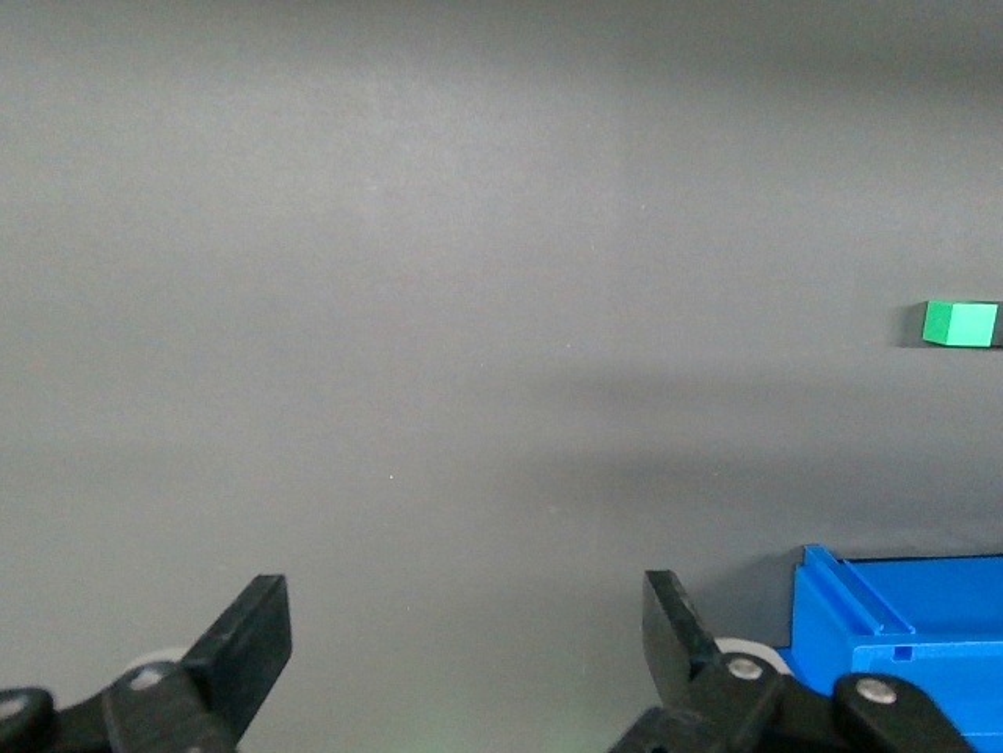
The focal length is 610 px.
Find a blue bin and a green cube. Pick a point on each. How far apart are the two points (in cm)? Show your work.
Blue bin: pixel (917, 620), depth ≈ 47.9 cm
Green cube: pixel (956, 325), depth ≈ 50.4 cm
Offset across the image ≈ 24.2 cm
Depth offset = 50.4 - 47.9 = 2.5 cm
Total distance = √(offset across the image² + depth offset²) = √(24.2² + 2.5²) = 24.3 cm
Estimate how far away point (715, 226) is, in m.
0.521
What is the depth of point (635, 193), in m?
0.518
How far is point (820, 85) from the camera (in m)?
0.492
